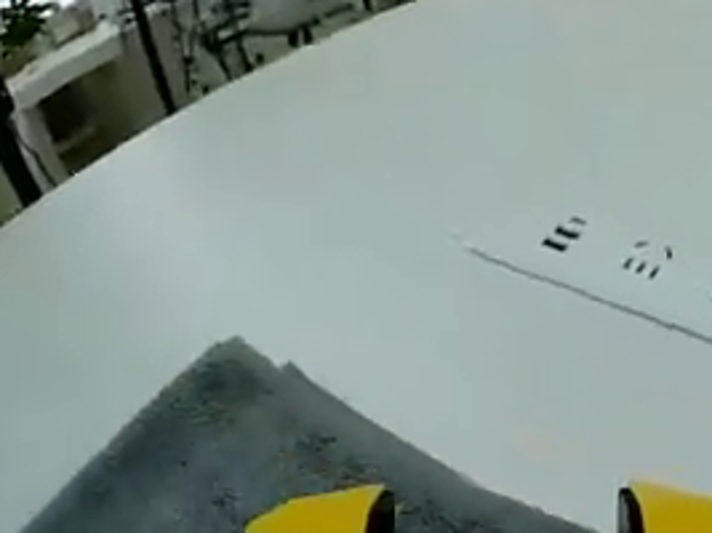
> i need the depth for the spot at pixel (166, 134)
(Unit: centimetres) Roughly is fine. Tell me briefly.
About 55 centimeters from the camera.
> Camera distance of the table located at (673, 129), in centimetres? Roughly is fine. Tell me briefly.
It's about 30 centimeters away.
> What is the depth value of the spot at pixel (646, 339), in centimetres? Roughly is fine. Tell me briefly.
19 centimeters or so.
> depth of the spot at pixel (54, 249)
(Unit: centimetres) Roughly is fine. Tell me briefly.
The camera is 42 centimeters from the spot at pixel (54, 249).
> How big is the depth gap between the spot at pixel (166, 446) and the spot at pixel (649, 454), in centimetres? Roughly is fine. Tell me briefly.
Around 6 centimeters deeper.
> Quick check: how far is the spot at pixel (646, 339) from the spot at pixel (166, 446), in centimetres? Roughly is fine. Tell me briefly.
Roughly 19 centimeters.
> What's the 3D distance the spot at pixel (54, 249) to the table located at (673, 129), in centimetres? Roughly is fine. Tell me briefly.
Estimated: 46 centimeters.
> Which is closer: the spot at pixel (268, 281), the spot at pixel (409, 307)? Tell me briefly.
The spot at pixel (409, 307).
